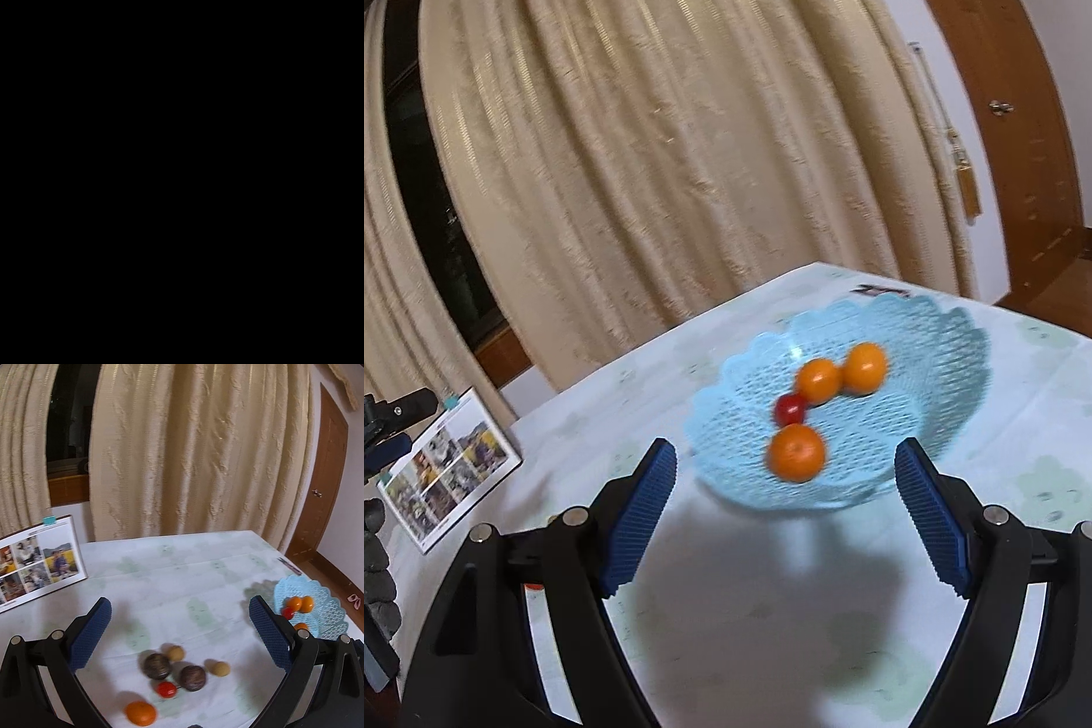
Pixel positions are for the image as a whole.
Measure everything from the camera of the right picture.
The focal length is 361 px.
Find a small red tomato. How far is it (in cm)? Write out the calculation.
Pixel: (789, 410)
Edge pixels: (773, 412), (808, 405)
Span in pixels = √((808 - 773)² + (412 - 405)²) = 36 px
Actual span ≈ 2.8 cm
Distance = focal length × actual span / span in pixels = 361 × 2.8 / 36 = 28.1 cm
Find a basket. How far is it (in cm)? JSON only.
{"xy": [939, 342], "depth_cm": 25.8}
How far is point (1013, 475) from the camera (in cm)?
16.9
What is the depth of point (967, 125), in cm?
102.2
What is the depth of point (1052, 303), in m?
1.418
